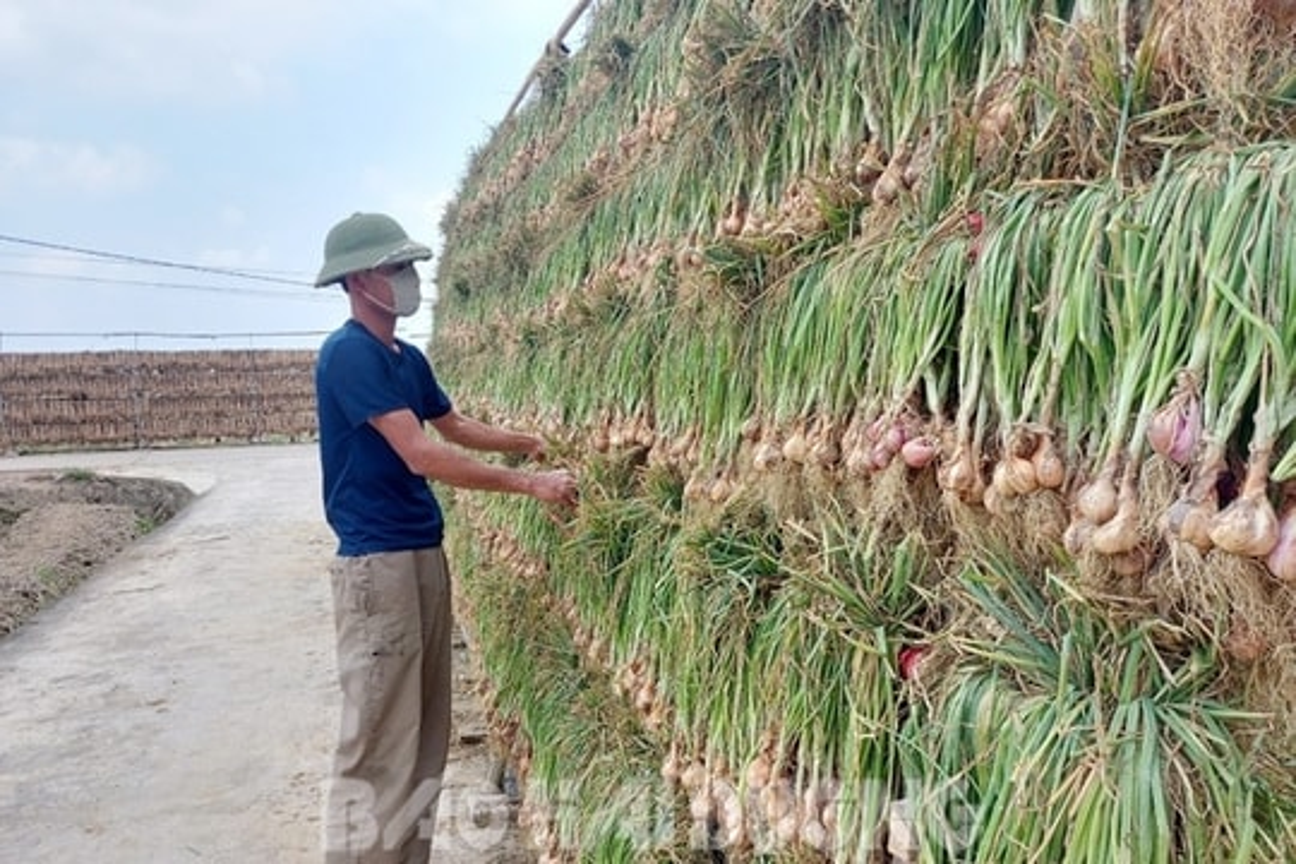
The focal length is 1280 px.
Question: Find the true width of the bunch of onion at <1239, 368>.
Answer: 0.3 ft.

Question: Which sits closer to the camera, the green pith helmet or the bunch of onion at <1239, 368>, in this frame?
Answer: The bunch of onion.

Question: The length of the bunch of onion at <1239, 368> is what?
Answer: 1.3 ft.

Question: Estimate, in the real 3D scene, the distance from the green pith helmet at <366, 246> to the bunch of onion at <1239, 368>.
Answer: 7.7 ft.

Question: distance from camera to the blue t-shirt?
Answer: 10.4 ft.

